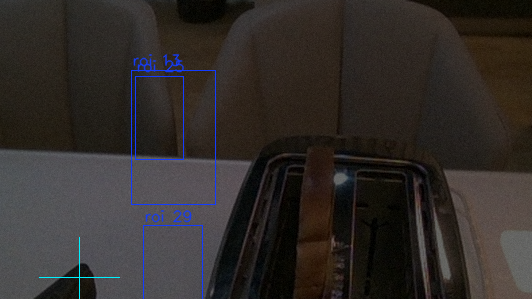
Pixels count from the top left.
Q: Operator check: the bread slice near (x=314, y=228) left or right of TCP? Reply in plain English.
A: Right for the bread slice near (x=314, y=228).
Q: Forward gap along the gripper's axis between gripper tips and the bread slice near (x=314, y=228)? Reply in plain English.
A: Close to 17.5 cm.
